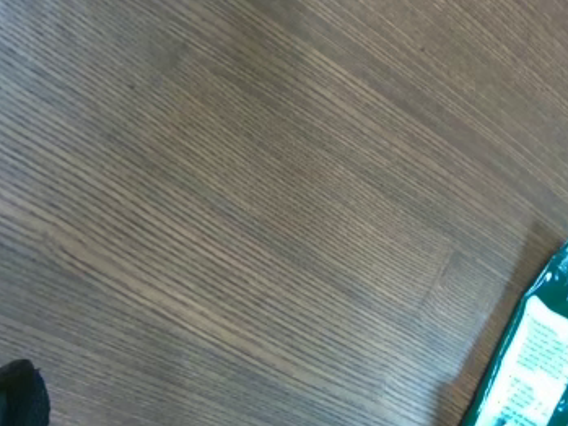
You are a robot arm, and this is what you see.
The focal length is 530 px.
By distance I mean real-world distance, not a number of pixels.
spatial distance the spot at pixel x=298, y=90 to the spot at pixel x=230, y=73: 3.2 cm
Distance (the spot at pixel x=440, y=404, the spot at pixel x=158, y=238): 16.7 cm
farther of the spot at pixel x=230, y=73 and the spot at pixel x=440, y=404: The spot at pixel x=440, y=404
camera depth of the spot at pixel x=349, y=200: 25.2 cm
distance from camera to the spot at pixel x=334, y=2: 24.6 cm
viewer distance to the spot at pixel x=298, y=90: 24.3 cm
